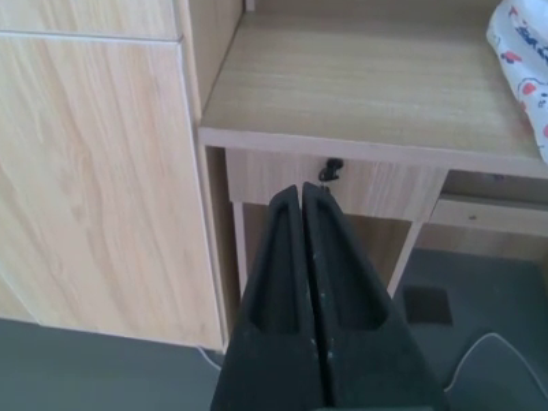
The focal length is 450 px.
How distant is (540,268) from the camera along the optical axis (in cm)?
126.8

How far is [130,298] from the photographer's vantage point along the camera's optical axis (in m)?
0.91

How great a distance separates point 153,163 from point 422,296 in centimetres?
88.4

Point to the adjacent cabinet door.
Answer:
[52, 183]

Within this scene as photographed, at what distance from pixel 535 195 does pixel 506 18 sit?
262 millimetres

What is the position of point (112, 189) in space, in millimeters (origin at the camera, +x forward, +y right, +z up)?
(677, -250, 23)

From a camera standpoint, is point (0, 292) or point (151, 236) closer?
point (151, 236)

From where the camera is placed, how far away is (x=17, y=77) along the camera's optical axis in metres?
0.55

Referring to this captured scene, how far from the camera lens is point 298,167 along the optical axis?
630mm

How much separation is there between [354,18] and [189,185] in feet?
1.36

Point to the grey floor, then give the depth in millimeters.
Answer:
(23, 389), 1001 millimeters

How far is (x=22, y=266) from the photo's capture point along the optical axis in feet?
2.82

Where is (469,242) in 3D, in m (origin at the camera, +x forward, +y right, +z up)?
(1.294, 0.556, -0.109)

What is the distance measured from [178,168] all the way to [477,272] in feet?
3.27

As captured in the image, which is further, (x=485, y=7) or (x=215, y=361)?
(x=215, y=361)

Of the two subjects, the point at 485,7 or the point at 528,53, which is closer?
the point at 528,53

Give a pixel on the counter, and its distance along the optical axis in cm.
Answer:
(366,82), 66.3 cm

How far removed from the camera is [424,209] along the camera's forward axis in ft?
2.20

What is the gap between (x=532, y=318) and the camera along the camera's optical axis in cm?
119.2

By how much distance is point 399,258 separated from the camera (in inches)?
30.49
